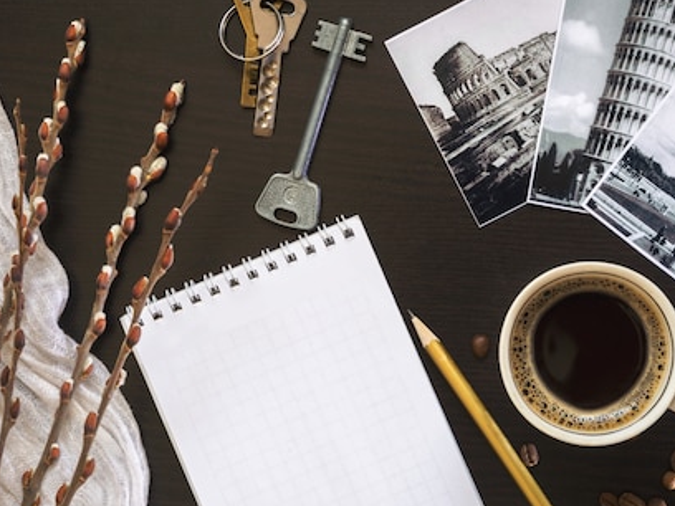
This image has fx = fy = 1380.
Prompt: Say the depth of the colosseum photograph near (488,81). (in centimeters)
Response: 56.5 cm

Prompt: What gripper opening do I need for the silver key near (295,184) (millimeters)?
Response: 27 mm

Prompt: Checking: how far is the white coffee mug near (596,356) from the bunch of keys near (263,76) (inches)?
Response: 6.9 in

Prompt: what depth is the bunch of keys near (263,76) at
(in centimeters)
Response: 56.2 cm

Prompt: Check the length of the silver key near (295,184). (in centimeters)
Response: 8.7 cm

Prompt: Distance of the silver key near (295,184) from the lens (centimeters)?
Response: 56.0 cm

